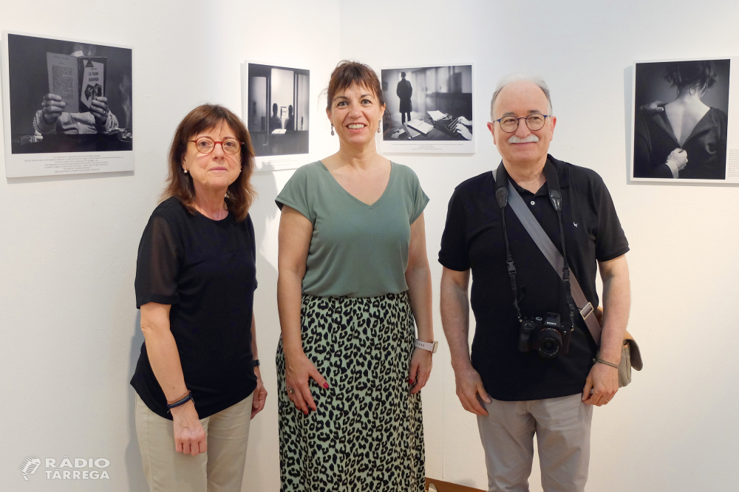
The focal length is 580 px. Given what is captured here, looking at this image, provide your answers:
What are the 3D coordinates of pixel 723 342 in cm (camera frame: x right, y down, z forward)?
(173, 47, 281)

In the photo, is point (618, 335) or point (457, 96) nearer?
point (618, 335)

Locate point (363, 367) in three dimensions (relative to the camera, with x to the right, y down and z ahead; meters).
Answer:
(-0.02, 0.45, 2.13)

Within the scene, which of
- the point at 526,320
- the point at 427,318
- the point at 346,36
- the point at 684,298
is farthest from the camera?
the point at 346,36

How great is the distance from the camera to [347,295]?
2.11 metres

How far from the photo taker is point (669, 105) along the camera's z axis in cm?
277

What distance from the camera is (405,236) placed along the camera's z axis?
2.18 m

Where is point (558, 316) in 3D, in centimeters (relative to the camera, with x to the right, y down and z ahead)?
(64, 24, 194)

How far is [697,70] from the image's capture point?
8.87 ft

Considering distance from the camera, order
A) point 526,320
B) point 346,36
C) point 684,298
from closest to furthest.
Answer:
point 526,320
point 684,298
point 346,36

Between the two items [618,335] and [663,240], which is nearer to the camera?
[618,335]

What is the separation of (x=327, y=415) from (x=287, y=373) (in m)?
0.21

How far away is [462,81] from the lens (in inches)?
126

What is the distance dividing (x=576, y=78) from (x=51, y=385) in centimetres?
271

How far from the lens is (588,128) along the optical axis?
117 inches

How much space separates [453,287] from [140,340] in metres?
1.23

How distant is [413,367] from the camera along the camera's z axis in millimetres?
2295

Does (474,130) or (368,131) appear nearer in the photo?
(368,131)

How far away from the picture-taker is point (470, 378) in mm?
2152

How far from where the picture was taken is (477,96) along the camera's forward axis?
3189 mm

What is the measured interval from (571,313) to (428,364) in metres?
0.63

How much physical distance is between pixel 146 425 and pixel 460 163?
2148 mm

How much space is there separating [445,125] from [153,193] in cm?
171
